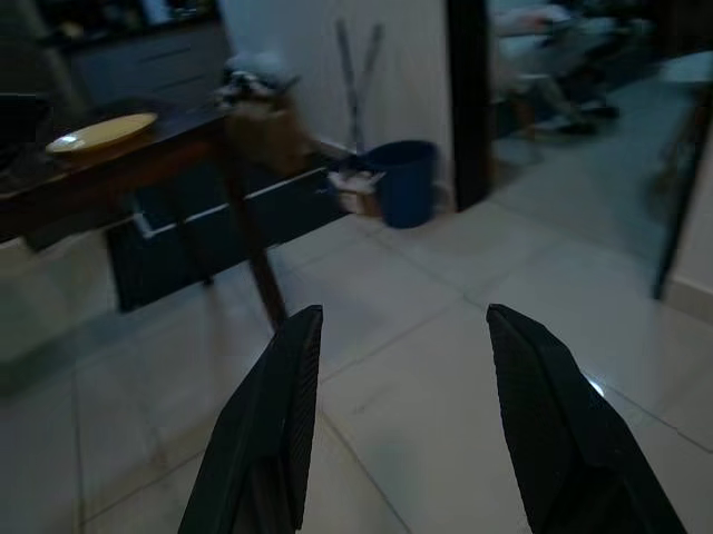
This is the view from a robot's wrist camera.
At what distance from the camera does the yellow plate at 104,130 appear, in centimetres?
89.0cm
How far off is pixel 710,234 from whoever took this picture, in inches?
38.2in
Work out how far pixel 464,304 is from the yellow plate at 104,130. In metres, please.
0.958m
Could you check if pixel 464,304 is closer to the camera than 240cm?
yep
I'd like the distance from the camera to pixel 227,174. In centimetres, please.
91.3cm
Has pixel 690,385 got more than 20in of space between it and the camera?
yep
